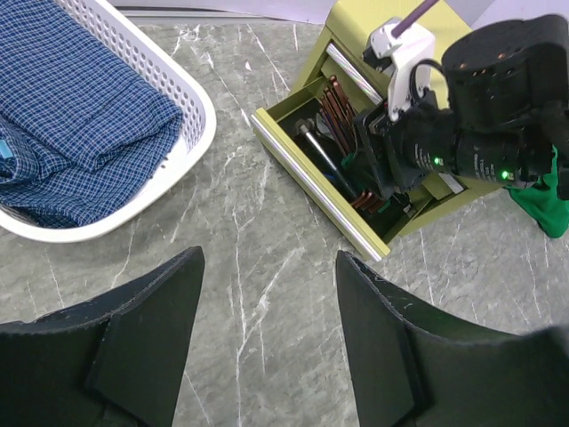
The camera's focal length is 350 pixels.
range to the point at (65,20) = 41.0cm
farther of the point at (351,333) and the point at (489,189) = the point at (489,189)
distance camera to the point at (83,95) = 39.1cm
real distance the point at (65,20) to the point at (83,95) = 10.4cm
the point at (491,16) or the point at (28,144) nearer camera = the point at (28,144)
distance from camera to the point at (106,48) = 41.8cm
est. distance the point at (106,48) to the point at (491,16) = 84.4cm
